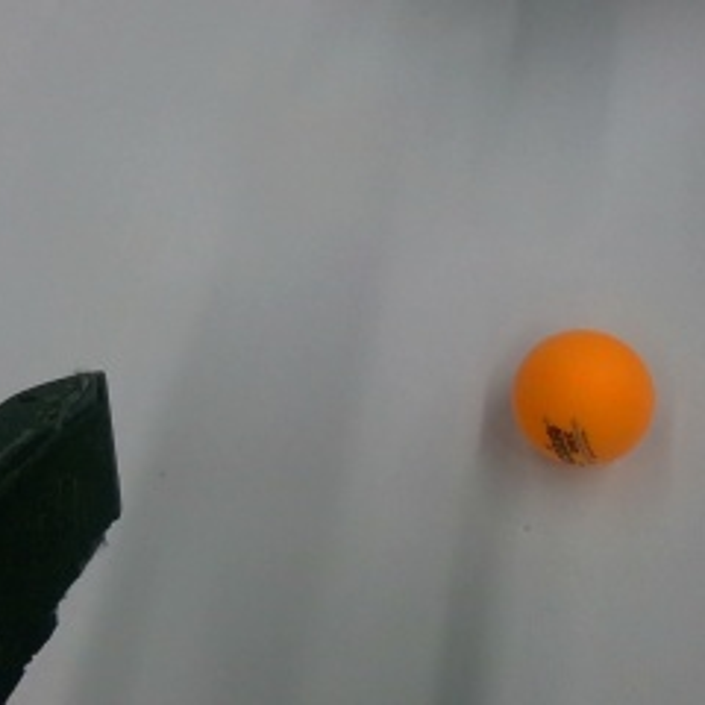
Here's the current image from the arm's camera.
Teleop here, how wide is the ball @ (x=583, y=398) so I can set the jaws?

Somewhere near 3.9 centimeters.

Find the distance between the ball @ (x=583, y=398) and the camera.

Its depth is about 17.4 centimeters.

